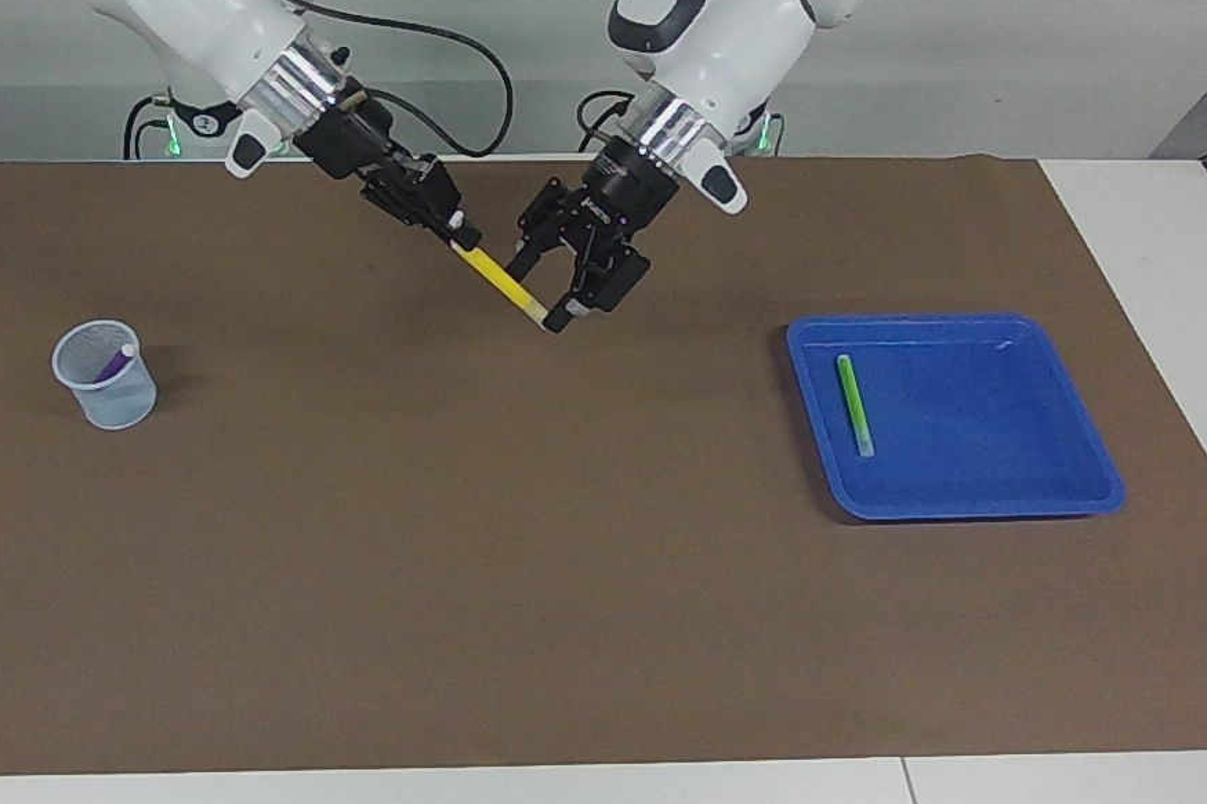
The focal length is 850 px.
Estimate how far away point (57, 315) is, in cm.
106.6
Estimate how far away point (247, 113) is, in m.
0.671
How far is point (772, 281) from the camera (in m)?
1.116
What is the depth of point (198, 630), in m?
0.849
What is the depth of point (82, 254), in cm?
112.7
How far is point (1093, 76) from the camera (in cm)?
198.9
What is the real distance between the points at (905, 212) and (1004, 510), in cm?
45.1
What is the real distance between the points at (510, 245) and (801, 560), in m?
0.532
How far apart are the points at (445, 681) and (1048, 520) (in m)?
0.679
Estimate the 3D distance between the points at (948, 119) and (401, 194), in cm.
185.0
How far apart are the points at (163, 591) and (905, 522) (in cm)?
79.2
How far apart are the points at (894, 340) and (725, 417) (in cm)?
25.1
